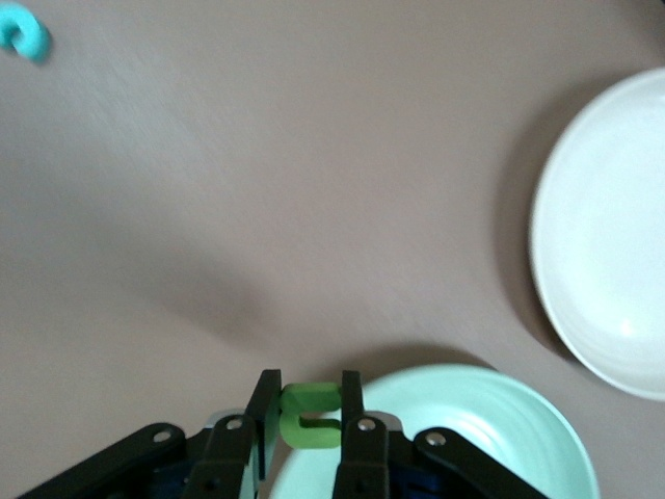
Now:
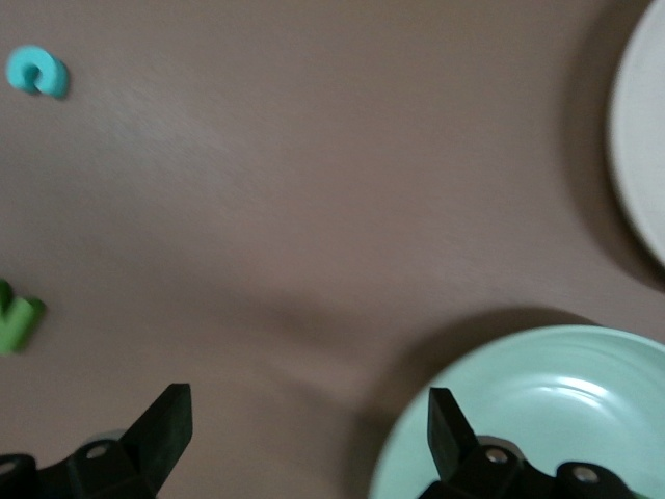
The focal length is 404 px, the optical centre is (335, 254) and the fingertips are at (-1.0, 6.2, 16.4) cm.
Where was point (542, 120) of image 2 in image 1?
[484, 186]
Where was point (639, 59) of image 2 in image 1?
[566, 155]
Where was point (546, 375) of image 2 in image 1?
[449, 408]
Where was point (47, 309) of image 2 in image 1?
out of view
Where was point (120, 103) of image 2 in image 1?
[99, 83]
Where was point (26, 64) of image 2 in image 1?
[8, 23]
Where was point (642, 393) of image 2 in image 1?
[524, 439]
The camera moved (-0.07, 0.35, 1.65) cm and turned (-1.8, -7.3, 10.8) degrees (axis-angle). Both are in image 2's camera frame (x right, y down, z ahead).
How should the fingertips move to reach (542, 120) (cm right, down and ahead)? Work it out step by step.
Match in image 1: (484, 186)
Lens distortion: small
Corrected for the turn = (484, 186) rotated by (1.8, 7.3, -10.8) degrees = (529, 135)
Disparity in y = 135 - 120 = 15 px
Pixels from centre = 135 - 254 = -119 px
Depth = (focal length * move down - pixels from centre * move ahead) / disparity = (404 * 0.35 - (-119) * 1.65) / 15 = (141.4 - (-196.35)) / 15 = 337.75 / 15 = 22.5 cm
Right of the camera ≈ 11.7 cm
Down from the camera ≈ -7.5 cm
Offset = (right, down, depth) - fingertips = (11.7, -7.5, 22.5) - (-1.0, 6.2, 16.4) = (12.7, -13.7, 6.1) cm
Between the fingers? no
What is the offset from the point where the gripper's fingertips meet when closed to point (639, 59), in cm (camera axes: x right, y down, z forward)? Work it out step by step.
Match in image 1: (566, 155)
Lens distortion: small
Corrected for the turn = (566, 155) rotated by (1.8, 7.3, -10.8) degrees = (616, 82)
Disparity in x = 616 - 639 = -23 px
Pixels from centre = 616 - 335 = 281 px
Depth = (focal length * move right - pixels from centre * move ahead) / disparity = (404 * (-0.07) - 281 * 1.65) / (-23) = (-28.28 - 463.65) / (-23) = -491.93 / (-23) = 21.4 cm
Right of the camera = (x - centre x) * depth / focal length = (639 - 335) * 21.4 / 404 = 16.1 cm
Down from the camera = (y - centre y) * depth / focal length = (59 - 254) * 21.4 / 404 = -10.3 cm
Offset = (right, down, depth) - fingertips = (16.1, -10.3, 21.4) - (-1.0, 6.2, 16.4) = (17.1, -16.5, 5.0) cm
Between the fingers? no
